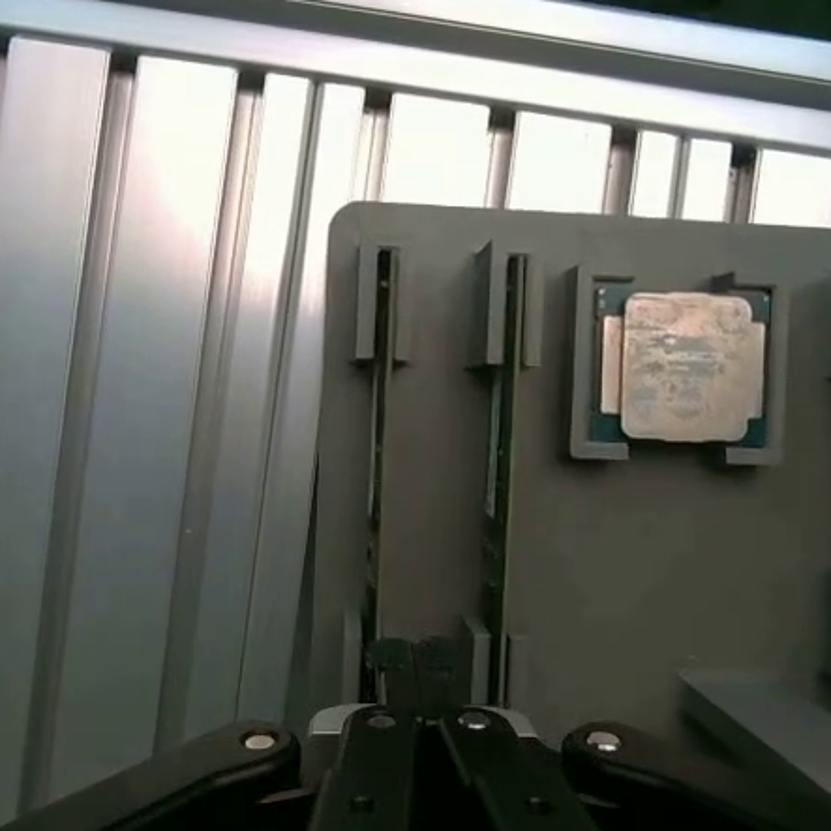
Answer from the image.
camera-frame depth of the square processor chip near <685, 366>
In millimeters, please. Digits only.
215
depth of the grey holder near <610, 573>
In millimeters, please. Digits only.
227
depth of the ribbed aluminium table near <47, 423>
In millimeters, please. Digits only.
227
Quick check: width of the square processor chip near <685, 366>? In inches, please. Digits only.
1.7
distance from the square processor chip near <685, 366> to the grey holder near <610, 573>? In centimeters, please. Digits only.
6.6
